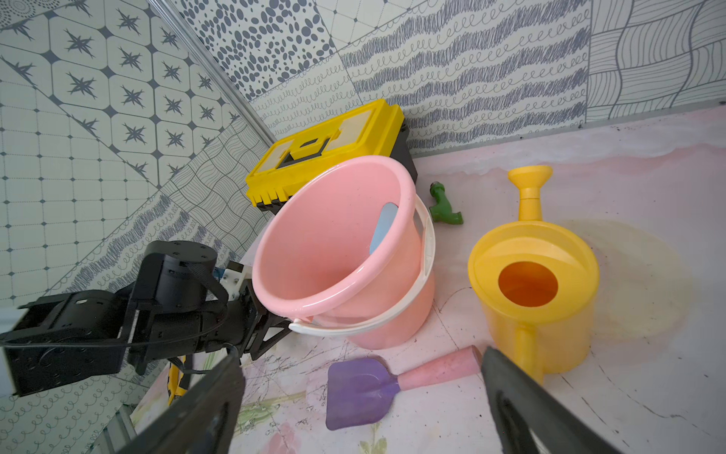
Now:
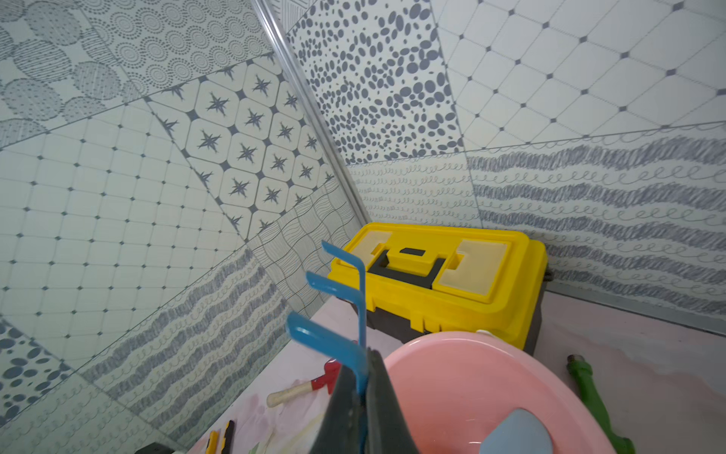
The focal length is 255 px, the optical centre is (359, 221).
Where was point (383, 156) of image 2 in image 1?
[277, 80]
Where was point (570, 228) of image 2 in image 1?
[423, 97]
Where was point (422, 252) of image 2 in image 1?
[315, 140]
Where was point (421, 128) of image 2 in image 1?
[298, 38]
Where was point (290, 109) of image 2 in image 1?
[171, 47]
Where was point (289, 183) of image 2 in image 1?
[191, 125]
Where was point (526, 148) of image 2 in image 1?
[376, 32]
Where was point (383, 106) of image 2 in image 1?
[260, 23]
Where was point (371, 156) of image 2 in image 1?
[267, 83]
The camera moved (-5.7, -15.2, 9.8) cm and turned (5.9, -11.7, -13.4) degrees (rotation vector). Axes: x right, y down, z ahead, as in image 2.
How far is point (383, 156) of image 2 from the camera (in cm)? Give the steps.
Same point in image 1: (277, 80)
Lens distortion: small, but non-square pixels can throw off triangulation
Depth ≈ 63.4 cm
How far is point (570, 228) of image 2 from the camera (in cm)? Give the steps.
Same point in image 1: (423, 97)
Lens distortion: small, but non-square pixels can throw off triangulation
Depth ≈ 42.1 cm
